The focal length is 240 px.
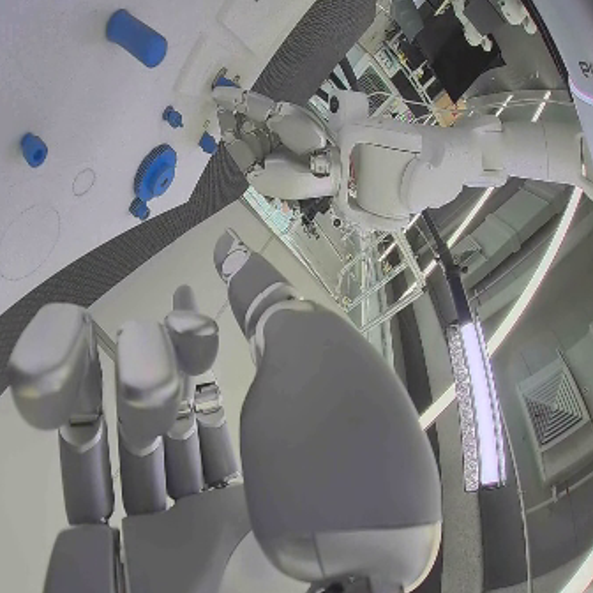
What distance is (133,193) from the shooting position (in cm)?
23.1

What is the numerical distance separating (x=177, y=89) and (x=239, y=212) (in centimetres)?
121.5

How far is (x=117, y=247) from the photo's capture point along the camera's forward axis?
27.6 centimetres

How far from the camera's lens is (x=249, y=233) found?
4.487 feet

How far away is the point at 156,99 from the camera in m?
0.170

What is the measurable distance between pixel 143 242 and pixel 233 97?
259mm

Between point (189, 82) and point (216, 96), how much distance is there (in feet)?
0.129

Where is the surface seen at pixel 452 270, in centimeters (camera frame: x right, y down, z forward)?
(50.0, -8.0, 69.5)

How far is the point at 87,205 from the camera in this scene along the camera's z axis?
16.5 centimetres

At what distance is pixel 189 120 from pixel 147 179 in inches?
3.06

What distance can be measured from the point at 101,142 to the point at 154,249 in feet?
0.994

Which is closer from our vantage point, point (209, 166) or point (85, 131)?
point (85, 131)

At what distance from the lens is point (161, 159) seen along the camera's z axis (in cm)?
22.7

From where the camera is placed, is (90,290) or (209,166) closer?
(90,290)

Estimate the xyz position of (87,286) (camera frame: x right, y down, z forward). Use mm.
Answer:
(-289, -23, 249)

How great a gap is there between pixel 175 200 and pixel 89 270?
6.89 inches

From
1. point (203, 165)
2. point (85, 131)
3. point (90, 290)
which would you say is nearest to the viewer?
point (85, 131)

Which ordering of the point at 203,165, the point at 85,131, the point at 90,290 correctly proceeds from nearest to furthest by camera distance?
the point at 85,131 < the point at 90,290 < the point at 203,165

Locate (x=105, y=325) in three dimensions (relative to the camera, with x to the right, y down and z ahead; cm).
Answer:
(-81.7, 7.4, 79.9)

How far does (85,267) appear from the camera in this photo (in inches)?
8.74

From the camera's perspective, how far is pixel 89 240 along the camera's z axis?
0.197 m

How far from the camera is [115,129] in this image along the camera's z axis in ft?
0.484
